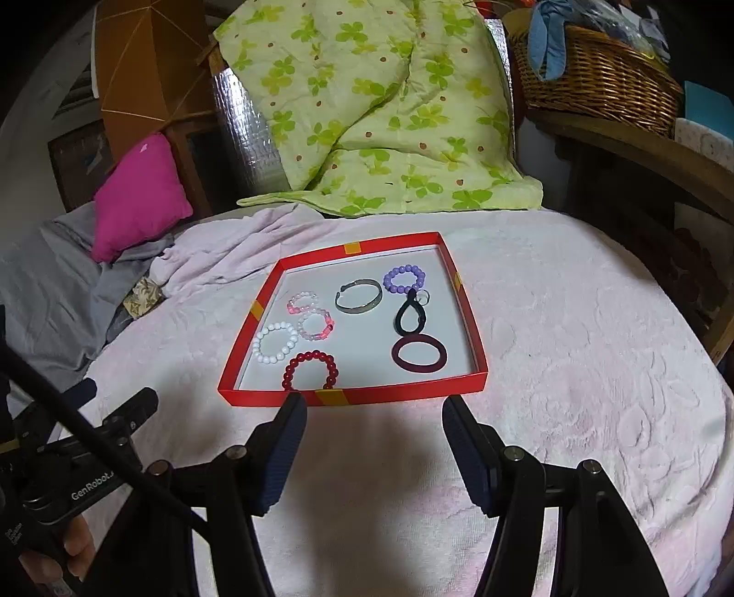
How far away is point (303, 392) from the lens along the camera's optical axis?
9.55 inches

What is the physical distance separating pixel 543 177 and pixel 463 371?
917 millimetres

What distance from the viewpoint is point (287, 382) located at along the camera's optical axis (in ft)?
0.919

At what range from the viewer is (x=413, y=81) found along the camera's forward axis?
59.6cm

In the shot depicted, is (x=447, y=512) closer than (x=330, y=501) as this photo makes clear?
Yes

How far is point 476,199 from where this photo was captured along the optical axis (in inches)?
21.78

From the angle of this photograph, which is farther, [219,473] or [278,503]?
[278,503]

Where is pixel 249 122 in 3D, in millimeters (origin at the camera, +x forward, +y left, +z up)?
(755, 441, 719)

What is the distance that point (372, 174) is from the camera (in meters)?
0.696

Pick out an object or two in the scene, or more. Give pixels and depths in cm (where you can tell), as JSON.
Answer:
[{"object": "pink bedspread", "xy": [574, 349], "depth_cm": 25.4}, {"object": "red bead bracelet", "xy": [311, 370]}, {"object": "white bead bracelet", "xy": [275, 342]}, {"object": "dark oval band", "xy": [420, 355]}]

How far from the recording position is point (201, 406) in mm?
286

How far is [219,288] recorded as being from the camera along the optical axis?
51.6 cm

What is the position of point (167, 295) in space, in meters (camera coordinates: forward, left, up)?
(0.578, 0.519, 0.070)

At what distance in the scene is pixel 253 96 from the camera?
647 mm

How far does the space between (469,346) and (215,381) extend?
0.995 ft

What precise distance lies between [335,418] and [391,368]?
73 mm

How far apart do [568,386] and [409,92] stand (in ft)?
2.789

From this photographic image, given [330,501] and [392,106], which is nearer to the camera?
[330,501]
